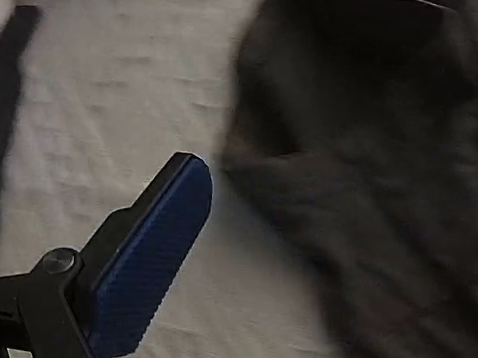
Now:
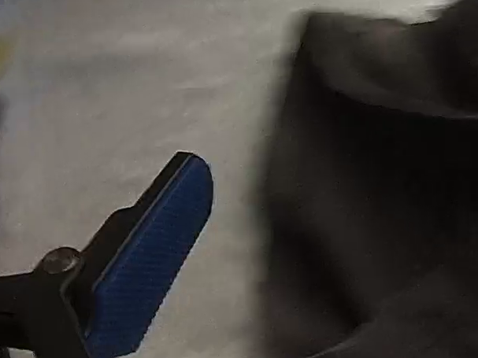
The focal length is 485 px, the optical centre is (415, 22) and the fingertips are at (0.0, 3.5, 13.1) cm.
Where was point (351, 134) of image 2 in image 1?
[310, 14]
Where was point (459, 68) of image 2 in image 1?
out of view
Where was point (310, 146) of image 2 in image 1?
[279, 26]
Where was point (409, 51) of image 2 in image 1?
out of view
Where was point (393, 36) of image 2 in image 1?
out of view
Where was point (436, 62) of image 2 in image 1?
out of view
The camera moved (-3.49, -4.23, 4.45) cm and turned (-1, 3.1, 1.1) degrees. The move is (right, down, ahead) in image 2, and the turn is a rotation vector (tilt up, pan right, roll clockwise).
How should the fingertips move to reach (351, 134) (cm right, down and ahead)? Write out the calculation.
Same point in image 1: (310, 14)
Lens distortion: small
Without the rotation = (310, 14) rotated by (1, -3.1, -1.1) degrees = (282, 8)
Disparity in y = 8 − 134 = -126 px
Pixels from centre = 8 − 22 = -14 px
Depth = (focal length × move down − pixels from centre × move ahead) ÷ disparity = (485 × (-4.23) − (-14) × 4.45) ÷ (-126) = (-2051.55 − (-62.3)) ÷ (-126) = -1989.25 ÷ (-126) = 15.8 cm
Right of the camera = (x − centre x) × depth ÷ focal length = (351 − 415) × 15.8 ÷ 485 = -2.1 cm
Down from the camera = (y − centre y) × depth ÷ focal length = (134 − 22) × 15.8 ÷ 485 = 3.6 cm
Offset = (right, down, depth) − fingertips = (-2.1, 3.6, 15.8) − (0.0, 3.5, 13.1) = (-2.1, 0.1, 2.7) cm
Between the fingers? no
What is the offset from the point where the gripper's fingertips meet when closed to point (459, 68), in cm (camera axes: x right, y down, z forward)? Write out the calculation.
Same point in image 1: out of view, so can't triangulate
Estimated depth ≈ 17.8 cm
Right of the camera = (x − centre x) × depth ÷ focal length = (459 − 415) × 17.8 ÷ 485 = 1.6 cm
Down from the camera = (y − centre y) × depth ÷ focal length = (68 − 22) × 17.8 ÷ 485 = 1.7 cm
Offset = (right, down, depth) − fingertips = (1.6, 1.7, 17.8) − (0.0, 3.5, 13.1) = (1.6, -1.8, 4.7) cm
Between the fingers? no
